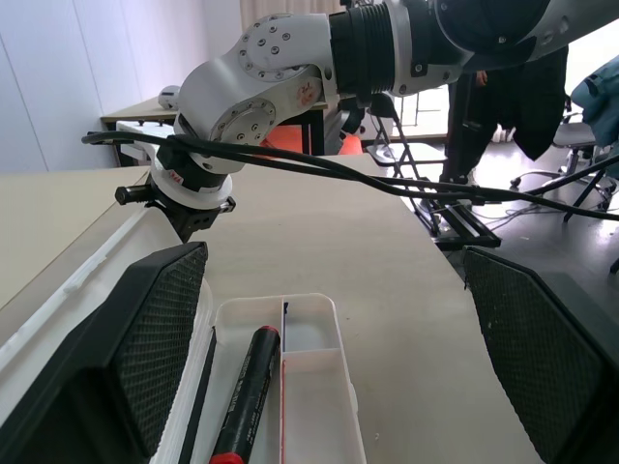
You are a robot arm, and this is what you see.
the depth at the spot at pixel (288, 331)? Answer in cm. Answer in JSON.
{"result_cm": 27.8}

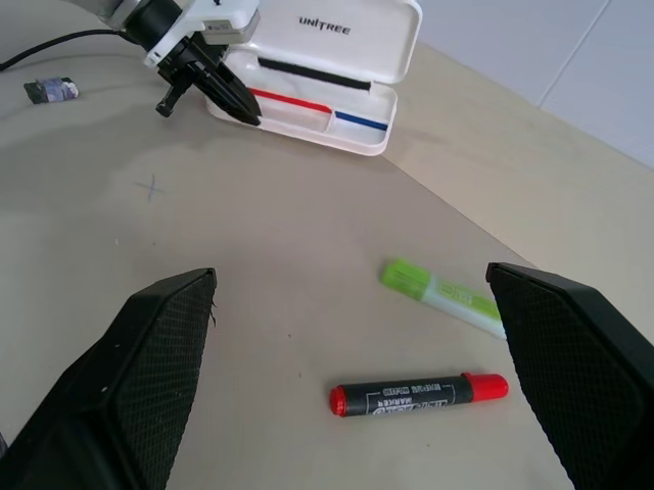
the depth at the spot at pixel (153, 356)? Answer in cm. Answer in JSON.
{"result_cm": 6.7}

